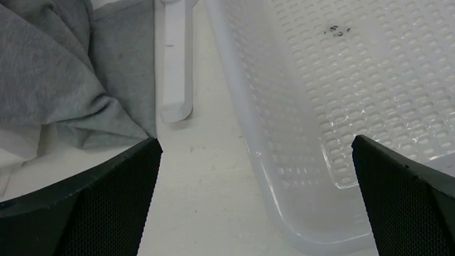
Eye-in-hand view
- What distance lies between the grey cloth at (x=37, y=61) and the tips of the gripper, in centimetres? Tell me briefly.
- About 31.3 centimeters straight-line.
